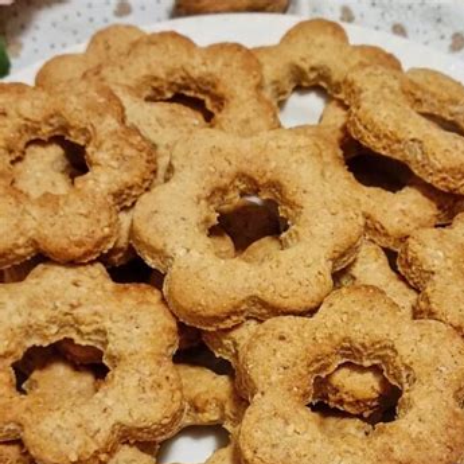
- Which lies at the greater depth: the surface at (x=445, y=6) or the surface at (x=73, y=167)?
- The surface at (x=445, y=6) sits farther back.
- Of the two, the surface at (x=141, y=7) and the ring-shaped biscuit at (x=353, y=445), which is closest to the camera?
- That's the ring-shaped biscuit at (x=353, y=445).
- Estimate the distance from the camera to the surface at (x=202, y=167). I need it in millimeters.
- Maybe 400 millimetres.
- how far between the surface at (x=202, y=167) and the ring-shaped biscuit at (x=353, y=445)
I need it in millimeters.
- 93 millimetres
